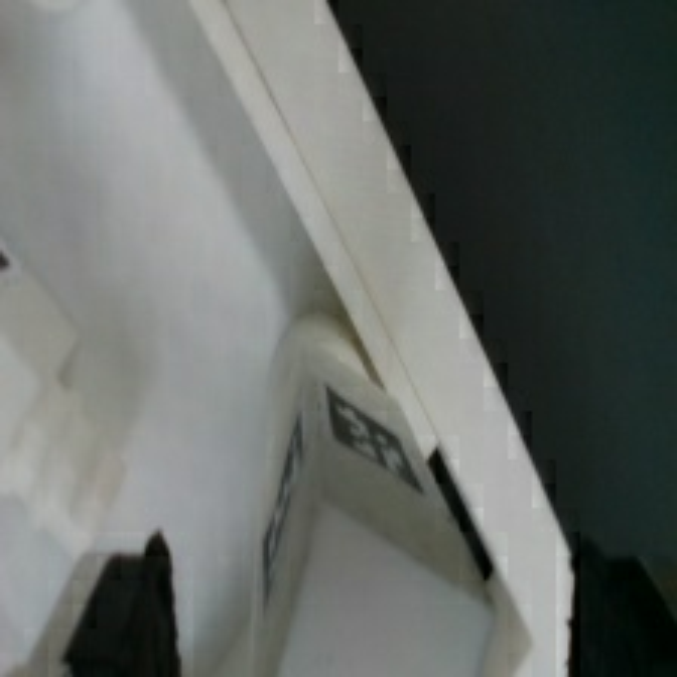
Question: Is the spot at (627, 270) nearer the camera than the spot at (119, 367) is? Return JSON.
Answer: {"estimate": false}

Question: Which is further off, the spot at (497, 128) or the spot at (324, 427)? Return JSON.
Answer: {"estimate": "spot at (497, 128)"}

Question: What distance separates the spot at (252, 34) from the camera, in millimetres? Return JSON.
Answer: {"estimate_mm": 122}

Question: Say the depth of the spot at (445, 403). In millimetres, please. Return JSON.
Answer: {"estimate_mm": 144}

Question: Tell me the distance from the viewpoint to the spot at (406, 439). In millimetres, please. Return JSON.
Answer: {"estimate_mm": 115}

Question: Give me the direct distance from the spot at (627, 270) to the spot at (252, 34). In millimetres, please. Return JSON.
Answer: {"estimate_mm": 149}

